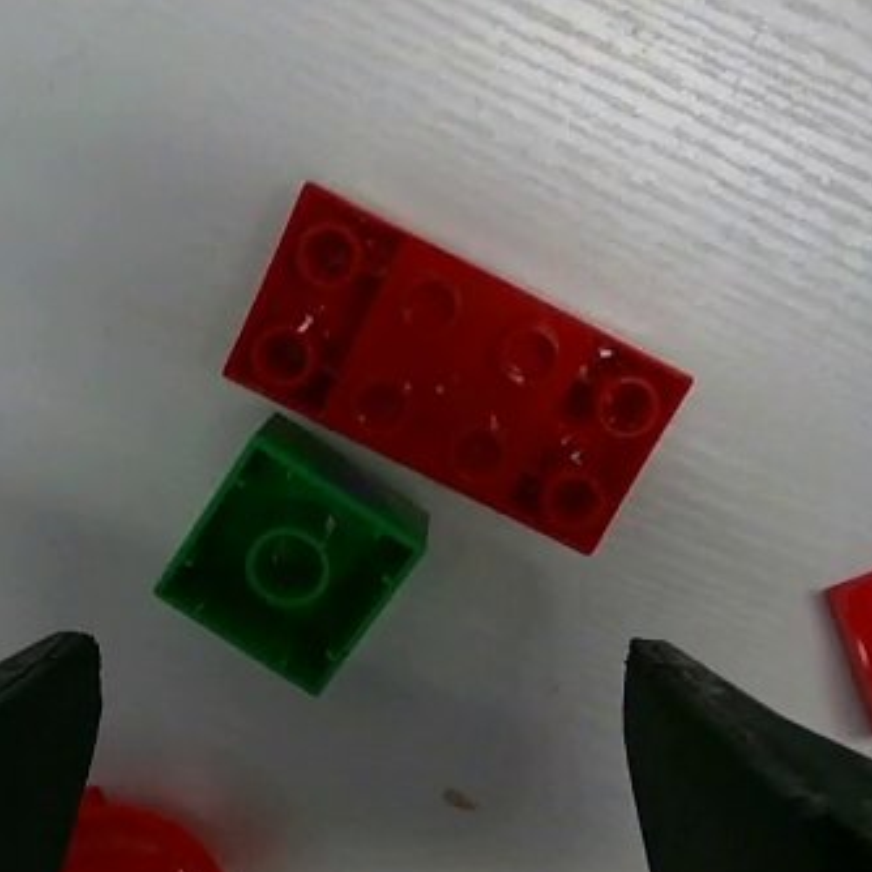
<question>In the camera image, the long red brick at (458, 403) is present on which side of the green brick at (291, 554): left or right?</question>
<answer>right</answer>
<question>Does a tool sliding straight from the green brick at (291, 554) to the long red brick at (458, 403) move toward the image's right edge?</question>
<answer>yes</answer>
